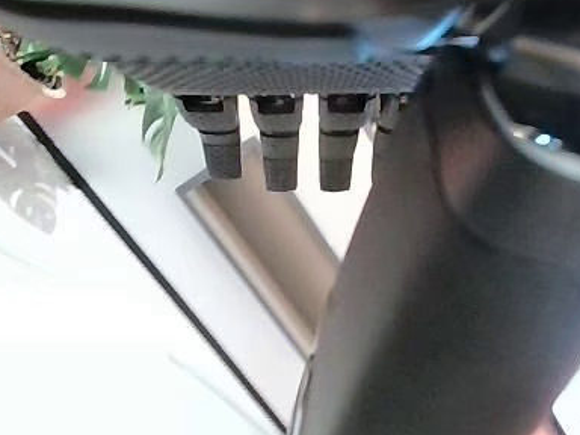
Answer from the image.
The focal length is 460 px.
camera-to-point at (9, 92) minus camera-to-point at (349, 292) (cm)?
=> 90.1 cm.
Checking: how far is the point at (514, 429) from my camera right now (cm)?
=> 6.9 cm.
The point at (367, 384) is how far from the point at (9, 92) (cm)?
=> 111.9 cm.
